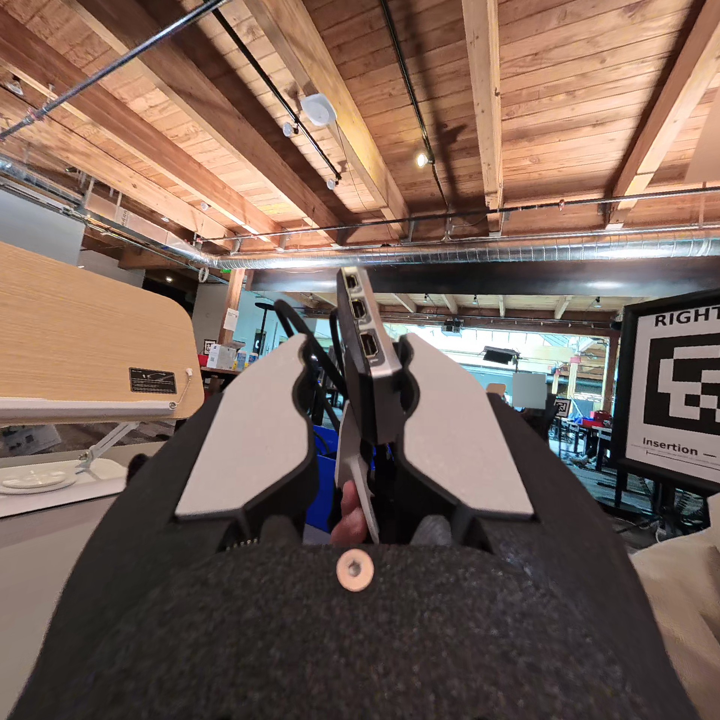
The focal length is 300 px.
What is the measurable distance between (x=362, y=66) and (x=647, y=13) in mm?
1880

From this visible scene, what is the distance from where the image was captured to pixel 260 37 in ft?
7.874

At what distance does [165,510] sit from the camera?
61 millimetres

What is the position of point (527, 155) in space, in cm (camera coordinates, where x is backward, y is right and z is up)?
(-301.0, 167.2, 204.2)

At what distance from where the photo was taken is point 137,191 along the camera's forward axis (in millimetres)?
4558

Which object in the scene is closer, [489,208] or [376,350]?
[376,350]

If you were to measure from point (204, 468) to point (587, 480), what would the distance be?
544.8cm

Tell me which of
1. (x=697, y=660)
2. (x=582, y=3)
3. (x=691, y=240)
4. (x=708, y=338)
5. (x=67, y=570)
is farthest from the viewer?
(x=691, y=240)

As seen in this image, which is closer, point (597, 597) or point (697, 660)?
point (597, 597)

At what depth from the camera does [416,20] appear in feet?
6.914

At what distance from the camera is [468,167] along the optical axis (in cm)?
333.2

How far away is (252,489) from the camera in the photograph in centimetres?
6.5

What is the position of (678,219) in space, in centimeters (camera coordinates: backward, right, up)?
(-328.3, 346.2, 153.0)

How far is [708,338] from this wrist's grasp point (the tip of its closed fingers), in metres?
0.611

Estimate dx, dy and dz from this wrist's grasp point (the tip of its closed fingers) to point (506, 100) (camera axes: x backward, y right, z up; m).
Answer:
(-2.384, 1.230, 2.159)

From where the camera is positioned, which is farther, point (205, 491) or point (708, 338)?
point (708, 338)

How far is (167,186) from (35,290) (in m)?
5.746

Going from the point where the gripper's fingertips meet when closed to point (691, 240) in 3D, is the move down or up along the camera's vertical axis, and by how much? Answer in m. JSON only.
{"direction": "up", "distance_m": 1.108}

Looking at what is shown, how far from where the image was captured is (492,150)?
2650mm

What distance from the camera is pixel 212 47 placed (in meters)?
2.562

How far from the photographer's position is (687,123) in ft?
8.079

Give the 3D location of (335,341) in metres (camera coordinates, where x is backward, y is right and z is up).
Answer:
(-0.301, -0.024, 0.018)

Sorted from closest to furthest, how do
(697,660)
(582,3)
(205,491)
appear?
(205,491)
(697,660)
(582,3)

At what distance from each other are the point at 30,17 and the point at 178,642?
4734 mm

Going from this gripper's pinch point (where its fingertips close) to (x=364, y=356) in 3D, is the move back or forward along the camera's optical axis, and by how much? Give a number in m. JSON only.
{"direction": "back", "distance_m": 0.023}

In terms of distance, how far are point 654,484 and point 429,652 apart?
4291 millimetres

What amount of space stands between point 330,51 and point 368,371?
340.8cm
